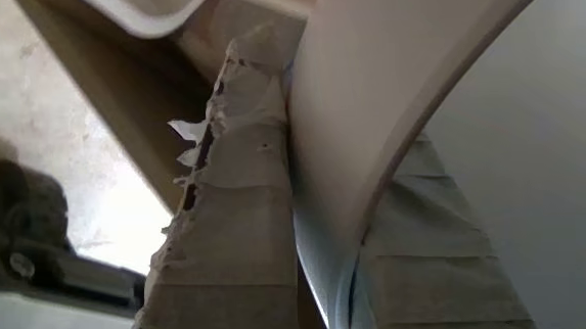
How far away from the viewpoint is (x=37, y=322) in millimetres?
518

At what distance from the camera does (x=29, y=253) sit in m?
0.56

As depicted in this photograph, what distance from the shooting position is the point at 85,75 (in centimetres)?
42.7

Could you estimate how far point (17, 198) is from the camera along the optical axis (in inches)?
24.77

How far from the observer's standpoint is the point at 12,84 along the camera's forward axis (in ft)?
2.19

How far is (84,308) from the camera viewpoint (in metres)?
0.54

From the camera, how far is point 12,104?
0.68 metres

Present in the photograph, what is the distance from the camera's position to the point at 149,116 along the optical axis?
0.42 meters
